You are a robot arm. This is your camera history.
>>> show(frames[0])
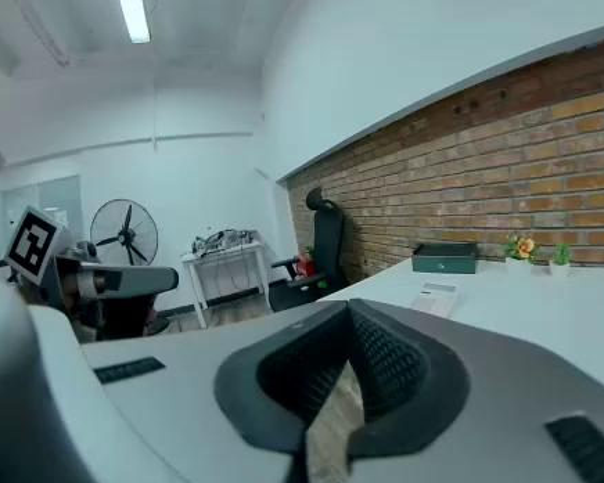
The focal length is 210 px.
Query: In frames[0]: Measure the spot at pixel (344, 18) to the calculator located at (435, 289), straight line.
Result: Around 1503 millimeters.
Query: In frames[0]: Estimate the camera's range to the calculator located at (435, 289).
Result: It's roughly 555 millimeters from the lens.
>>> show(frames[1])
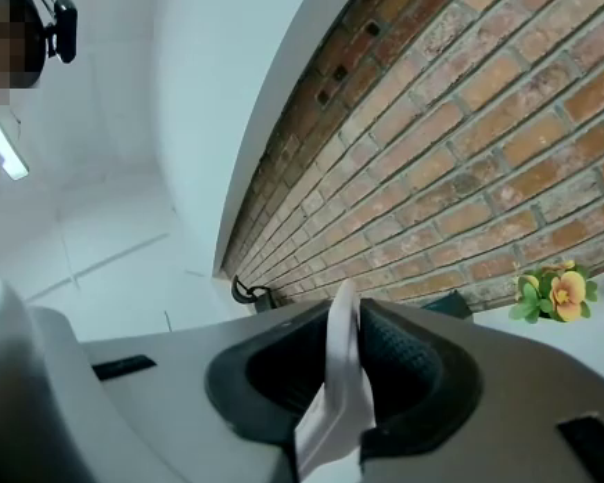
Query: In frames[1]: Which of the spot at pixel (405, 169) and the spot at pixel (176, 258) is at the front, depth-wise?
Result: It's the spot at pixel (405, 169).
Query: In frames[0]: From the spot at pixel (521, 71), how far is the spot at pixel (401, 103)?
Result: roughly 498 millimeters
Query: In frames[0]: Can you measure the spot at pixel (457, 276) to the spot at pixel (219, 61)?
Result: I'd say 3591 millimeters.
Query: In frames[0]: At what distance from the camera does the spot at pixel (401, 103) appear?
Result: Its depth is about 688 millimeters.
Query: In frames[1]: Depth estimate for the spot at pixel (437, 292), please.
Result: I'd estimate 454 millimeters.
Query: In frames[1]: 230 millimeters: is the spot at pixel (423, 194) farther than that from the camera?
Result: Yes
